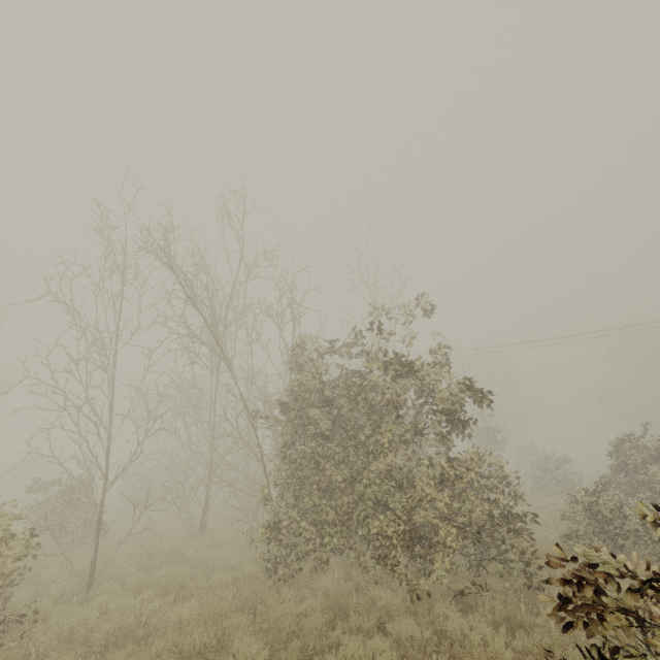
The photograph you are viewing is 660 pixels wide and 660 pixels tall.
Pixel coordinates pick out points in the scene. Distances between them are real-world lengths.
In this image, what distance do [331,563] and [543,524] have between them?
364 inches

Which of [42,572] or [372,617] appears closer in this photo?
[372,617]

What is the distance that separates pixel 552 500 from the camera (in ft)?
57.7

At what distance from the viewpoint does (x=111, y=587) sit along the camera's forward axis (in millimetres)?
7980

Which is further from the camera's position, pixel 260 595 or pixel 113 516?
pixel 113 516

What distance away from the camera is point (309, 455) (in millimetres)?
7777

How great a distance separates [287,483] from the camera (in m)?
8.34

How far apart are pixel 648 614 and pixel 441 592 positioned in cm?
503

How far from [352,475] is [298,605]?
8.96 feet

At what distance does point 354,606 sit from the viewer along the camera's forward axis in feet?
21.4

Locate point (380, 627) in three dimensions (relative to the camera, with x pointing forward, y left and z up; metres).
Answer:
(6.60, -1.00, -5.95)

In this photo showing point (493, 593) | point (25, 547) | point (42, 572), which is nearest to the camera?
point (25, 547)

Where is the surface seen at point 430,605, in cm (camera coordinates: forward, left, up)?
(656, -200, -549)

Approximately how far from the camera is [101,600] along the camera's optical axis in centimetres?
744

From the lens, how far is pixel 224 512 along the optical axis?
16.8 meters

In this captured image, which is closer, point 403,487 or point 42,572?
point 403,487

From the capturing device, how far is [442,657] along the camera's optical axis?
479 centimetres

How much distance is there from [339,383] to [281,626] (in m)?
4.96

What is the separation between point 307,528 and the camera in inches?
286

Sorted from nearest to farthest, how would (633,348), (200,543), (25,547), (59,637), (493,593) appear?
(59,637)
(25,547)
(493,593)
(200,543)
(633,348)

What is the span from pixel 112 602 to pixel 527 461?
2948cm

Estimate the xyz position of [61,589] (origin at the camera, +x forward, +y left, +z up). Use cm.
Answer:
(818, 666, -643)
